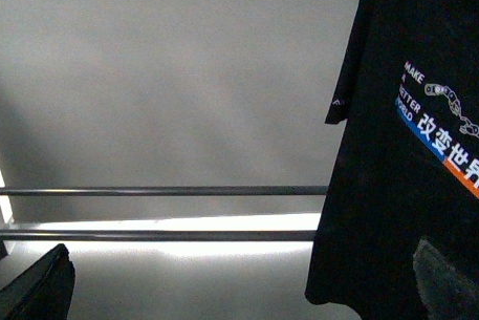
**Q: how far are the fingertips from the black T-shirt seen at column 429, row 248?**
0.045 meters

